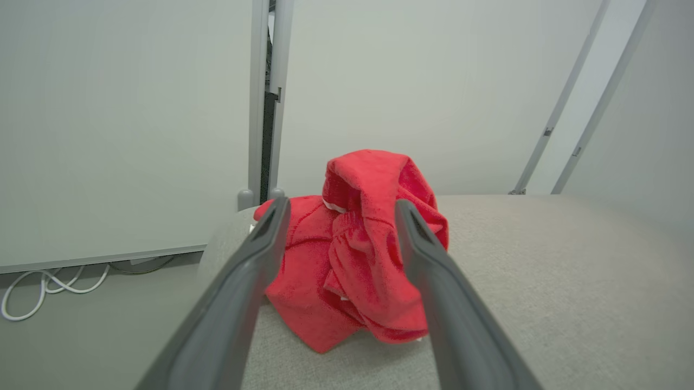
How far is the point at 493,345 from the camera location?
0.06m

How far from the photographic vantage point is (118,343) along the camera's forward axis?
52.3 centimetres

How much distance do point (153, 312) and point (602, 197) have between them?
53.89 inches

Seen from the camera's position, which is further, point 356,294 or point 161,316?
point 161,316

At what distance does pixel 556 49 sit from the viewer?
86.8cm

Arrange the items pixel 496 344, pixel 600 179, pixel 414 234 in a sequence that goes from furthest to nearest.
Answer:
pixel 600 179 → pixel 414 234 → pixel 496 344

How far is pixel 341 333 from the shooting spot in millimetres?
213

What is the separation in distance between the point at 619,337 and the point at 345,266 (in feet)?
1.07

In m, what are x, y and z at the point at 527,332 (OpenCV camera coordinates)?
(0.183, 0.139, 0.258)

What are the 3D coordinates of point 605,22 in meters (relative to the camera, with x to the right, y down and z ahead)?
(0.865, -0.567, 0.816)

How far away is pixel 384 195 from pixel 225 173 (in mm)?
569

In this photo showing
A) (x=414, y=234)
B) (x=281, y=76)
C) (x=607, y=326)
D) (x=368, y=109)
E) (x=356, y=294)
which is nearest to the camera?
(x=414, y=234)

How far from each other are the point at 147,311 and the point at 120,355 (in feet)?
0.34

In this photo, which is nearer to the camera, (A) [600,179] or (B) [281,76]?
(B) [281,76]

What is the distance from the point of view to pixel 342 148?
0.74 m

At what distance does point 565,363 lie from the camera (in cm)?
23.2

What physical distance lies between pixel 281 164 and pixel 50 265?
0.57 metres

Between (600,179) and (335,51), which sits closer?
(335,51)

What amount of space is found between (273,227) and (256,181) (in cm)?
63.3

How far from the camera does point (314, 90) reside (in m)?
0.63

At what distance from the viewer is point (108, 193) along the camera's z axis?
556 millimetres

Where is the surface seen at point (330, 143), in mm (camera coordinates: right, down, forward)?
(-38, -135, 715)

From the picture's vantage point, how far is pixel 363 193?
0.17 meters
